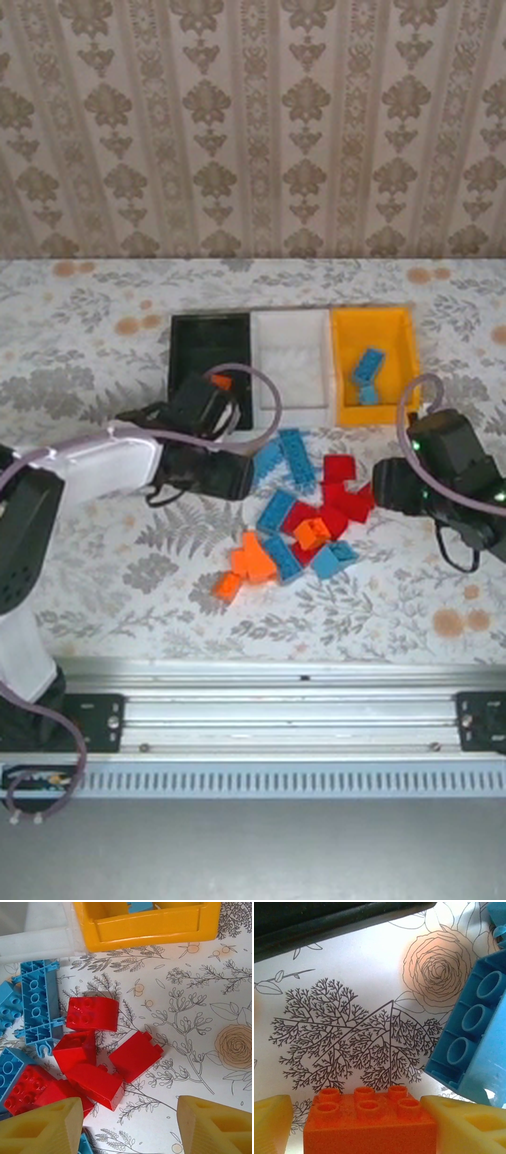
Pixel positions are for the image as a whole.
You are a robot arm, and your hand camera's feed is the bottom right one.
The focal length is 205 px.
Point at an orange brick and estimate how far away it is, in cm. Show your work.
Location: (369, 1122)
Edges: (307, 1119), (432, 1119)
Size in pixels = 432 - 307 = 125 px
True size ≈ 4.6 cm
Depth = focal length * true size / size in pixels = 205 * 4.6 / 125 = 7.5 cm
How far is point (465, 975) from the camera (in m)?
0.10
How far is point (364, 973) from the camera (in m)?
0.10
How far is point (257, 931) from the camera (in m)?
0.06
